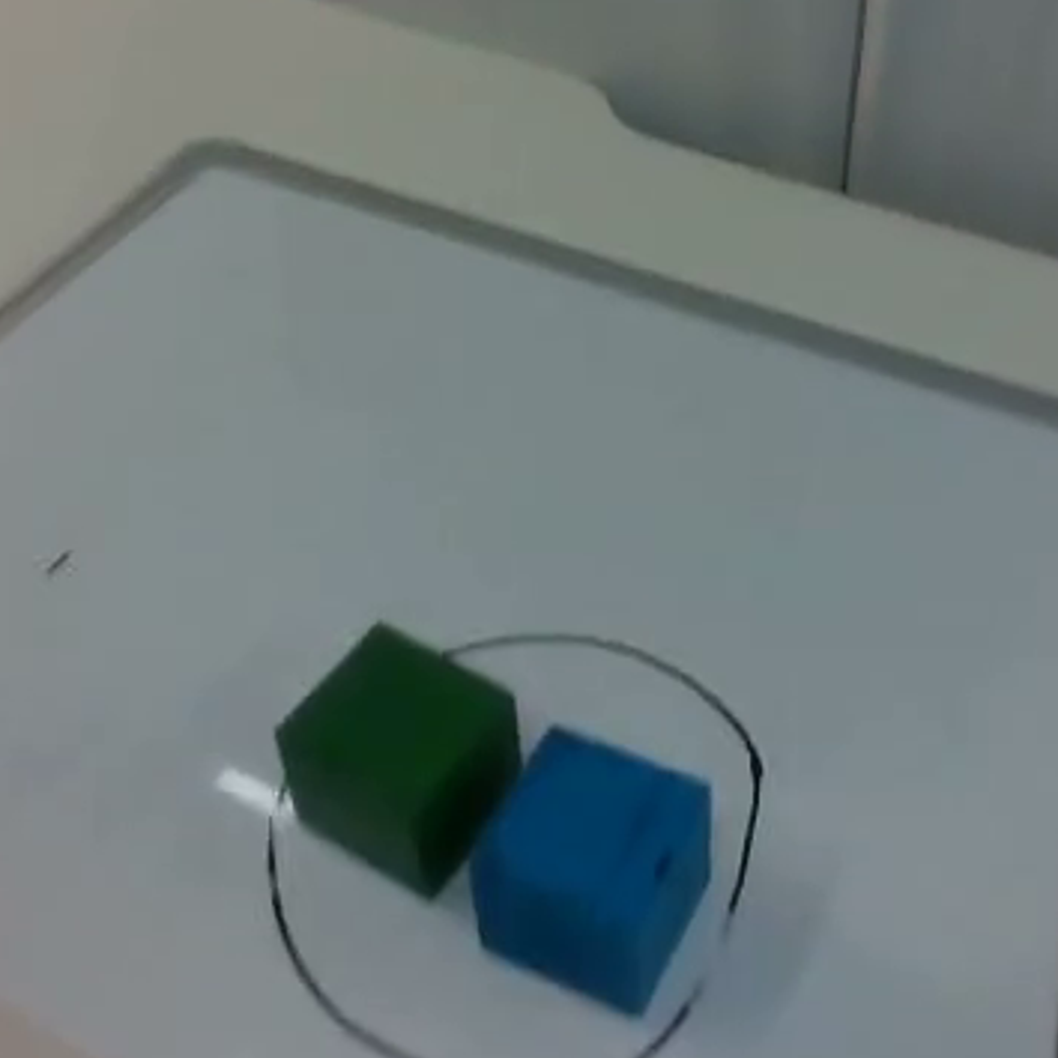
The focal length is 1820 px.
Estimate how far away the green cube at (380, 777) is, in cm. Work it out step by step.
Physical size: about 6.2 cm
Edge pixels: (339, 843), (453, 664)
Apparent size = sqrt((453 - 339)^2 + (843 - 664)^2) = 212 px
Depth = focal length * physical size / apparent size = 1820 * 6.2 / 212 = 53.2 cm
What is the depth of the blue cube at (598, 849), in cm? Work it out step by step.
Physical size: about 6.5 cm
Edge pixels: (543, 972), (641, 757)
Apparent size = sqrt((641 - 543)^2 + (972 - 757)^2) = 236 px
Depth = focal length * physical size / apparent size = 1820 * 6.5 / 236 = 50.1 cm
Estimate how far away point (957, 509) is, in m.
0.625
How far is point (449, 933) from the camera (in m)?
0.519
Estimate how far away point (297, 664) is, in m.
0.593
